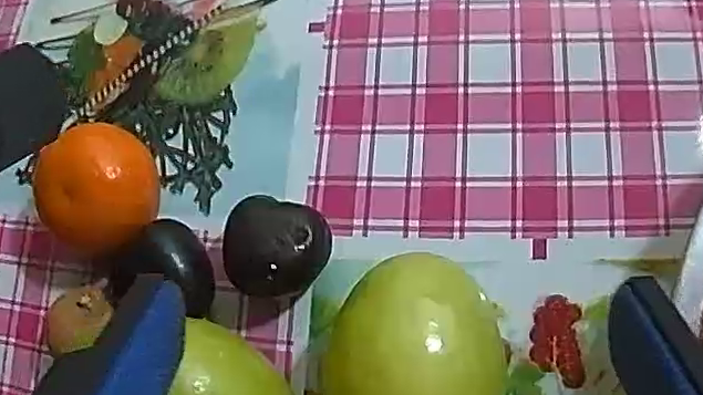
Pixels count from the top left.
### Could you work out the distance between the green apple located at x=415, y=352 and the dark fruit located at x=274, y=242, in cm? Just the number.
4.6

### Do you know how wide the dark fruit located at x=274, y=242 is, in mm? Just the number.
26

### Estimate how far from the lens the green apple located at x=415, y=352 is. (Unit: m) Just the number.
0.124

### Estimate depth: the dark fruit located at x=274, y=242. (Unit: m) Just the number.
0.154

